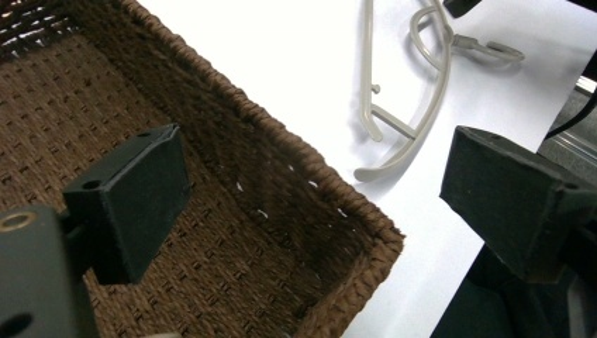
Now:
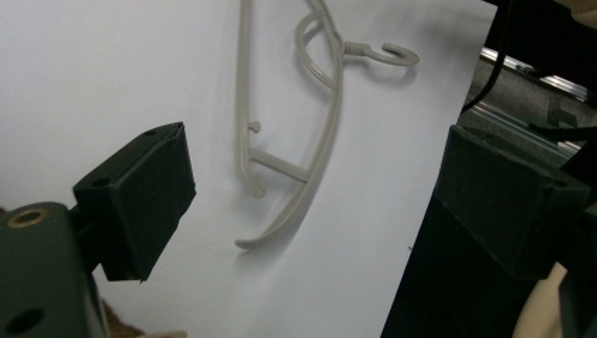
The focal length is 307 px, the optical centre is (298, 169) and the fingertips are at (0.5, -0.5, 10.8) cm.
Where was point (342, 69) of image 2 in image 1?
[450, 56]
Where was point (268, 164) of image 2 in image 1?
[385, 118]
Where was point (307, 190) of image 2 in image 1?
[415, 144]
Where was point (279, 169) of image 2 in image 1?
[393, 124]
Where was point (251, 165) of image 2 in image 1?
[372, 116]
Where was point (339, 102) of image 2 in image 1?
[446, 81]
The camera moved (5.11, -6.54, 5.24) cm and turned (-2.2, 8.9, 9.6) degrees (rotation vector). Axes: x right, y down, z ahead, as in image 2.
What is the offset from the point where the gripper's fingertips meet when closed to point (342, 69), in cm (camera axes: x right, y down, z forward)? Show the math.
In image 1: (450, 56)
Lens distortion: small
Corrected for the turn = (450, 56) rotated by (2.2, -8.9, -9.6) degrees = (376, 30)
Shift in y = 30 - 69 = -39 px
Pixels from centre = 30 - 169 = -139 px
Depth = (focal length * move down - pixels from centre * move ahead) / shift = (307 * (-6.54) - (-139) * 5.24) / (-39) = (-2007.78 - (-728.36)) / (-39) = -1279.42 / (-39) = 32.8 cm
Right of the camera = (x - centre x) * depth / focal length = (342 - 298) * 32.8 / 307 = 4.7 cm
Down from the camera = (y - centre y) * depth / focal length = (69 - 169) * 32.8 / 307 = -10.7 cm
From the fingertips = (right, down, depth) - fingertips = (4.7, -10.7, 32.8) - (0.5, -0.5, 10.8) = (4.2, -10.2, 22.0) cm
Between the fingers? no
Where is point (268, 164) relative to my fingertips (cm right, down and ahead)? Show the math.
In image 1: (385, 118)
Lens distortion: small
Corrected for the turn = (385, 118) rotated by (2.2, -8.9, -9.6) degrees = (326, 98)
Shift in y = 98 - 164 = -66 px
Pixels from centre = 98 - 169 = -71 px
Depth = (focal length * move down - pixels from centre * move ahead) / shift = (307 * (-6.54) - (-71) * 5.24) / (-66) = (-2007.78 - (-372.04)) / (-66) = -1635.74 / (-66) = 24.8 cm
Right of the camera = (x - centre x) * depth / focal length = (268 - 298) * 24.8 / 307 = -2.4 cm
Down from the camera = (y - centre y) * depth / focal length = (164 - 169) * 24.8 / 307 = -0.4 cm
From the fingertips = (right, down, depth) - fingertips = (-2.4, -0.4, 24.8) - (0.5, -0.5, 10.8) = (-2.9, 0.1, 14.0) cm
Between the fingers? no
